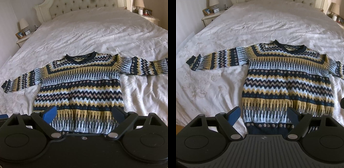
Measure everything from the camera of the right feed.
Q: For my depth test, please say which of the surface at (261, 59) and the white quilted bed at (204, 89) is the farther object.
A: the surface at (261, 59)
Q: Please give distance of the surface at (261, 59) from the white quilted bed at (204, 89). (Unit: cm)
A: around 28.3 cm
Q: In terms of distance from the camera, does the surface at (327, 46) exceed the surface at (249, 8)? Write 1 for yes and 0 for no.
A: 0
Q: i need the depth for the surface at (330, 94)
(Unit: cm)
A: around 32.2 cm
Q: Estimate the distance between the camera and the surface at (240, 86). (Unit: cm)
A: around 35.9 cm
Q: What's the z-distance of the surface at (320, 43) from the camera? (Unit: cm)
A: around 53.0 cm
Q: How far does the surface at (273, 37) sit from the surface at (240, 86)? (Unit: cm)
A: around 39.6 cm
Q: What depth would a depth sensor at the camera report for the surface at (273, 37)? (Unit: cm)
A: around 55.6 cm
